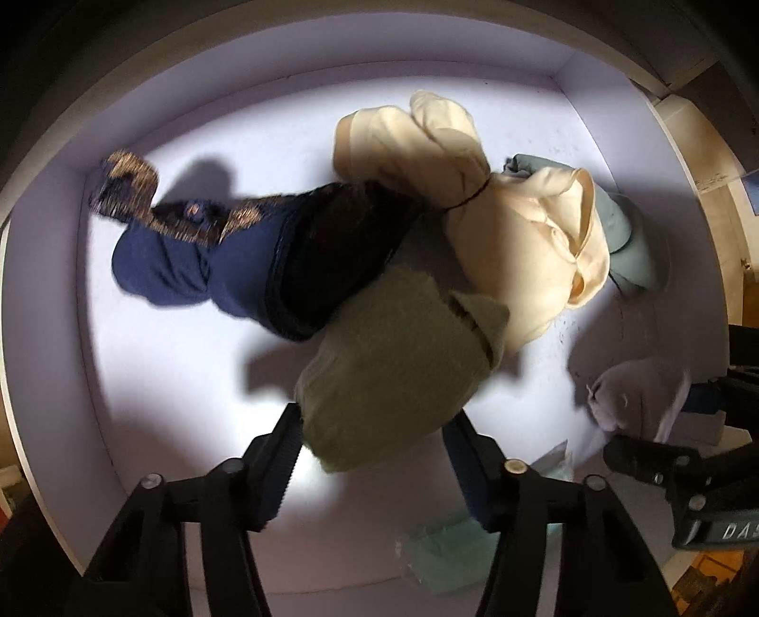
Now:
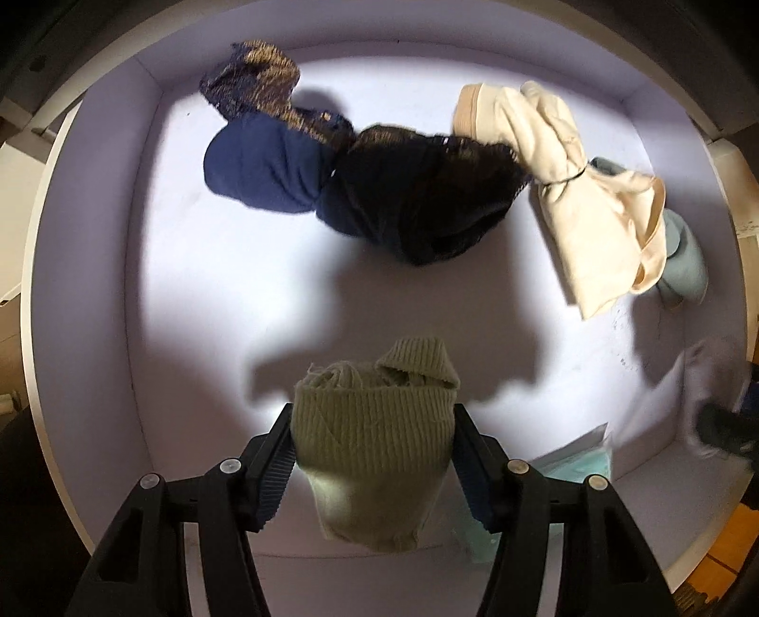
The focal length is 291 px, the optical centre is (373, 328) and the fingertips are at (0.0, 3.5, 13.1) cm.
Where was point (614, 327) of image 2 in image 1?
[561, 342]
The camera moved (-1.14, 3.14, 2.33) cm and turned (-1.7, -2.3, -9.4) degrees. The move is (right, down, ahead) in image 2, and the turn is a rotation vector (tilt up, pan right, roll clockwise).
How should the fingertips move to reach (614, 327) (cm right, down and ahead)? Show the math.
Same point in image 1: (561, 342)
Lens distortion: too large to triangulate
Estimated depth ≈ 16.2 cm
Right of the camera ≈ 18.1 cm
Down from the camera ≈ -0.1 cm
Offset = (right, down, depth) - fingertips = (18.1, -0.1, 16.2) - (0.0, 3.5, 13.1) = (18.1, -3.6, 3.1) cm
Between the fingers? no
